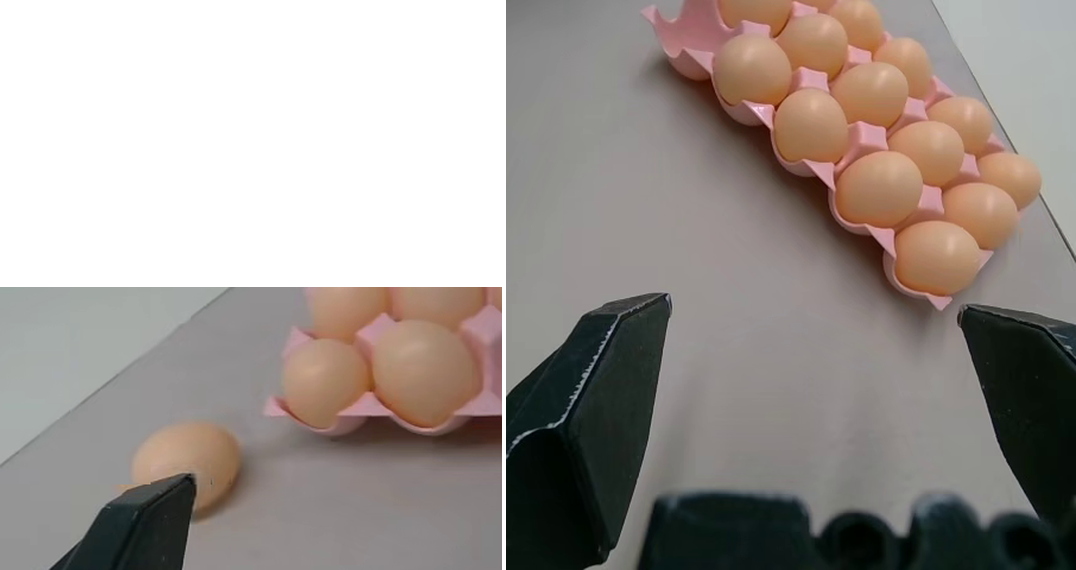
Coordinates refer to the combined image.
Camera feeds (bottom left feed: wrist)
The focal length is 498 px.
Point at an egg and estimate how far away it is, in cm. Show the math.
Pixel: (186, 461)
Opposite edges: (141, 444), (236, 483)
Size in the image = √((236 - 141)² + (483 - 444)²) = 103 px
Actual size ≈ 4.3 cm
Depth = focal length · actual size / size in the image = 498 · 4.3 / 103 = 20.8 cm
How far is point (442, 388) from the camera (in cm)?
18.1
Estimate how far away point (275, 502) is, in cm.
20.8
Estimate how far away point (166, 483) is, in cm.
9.2
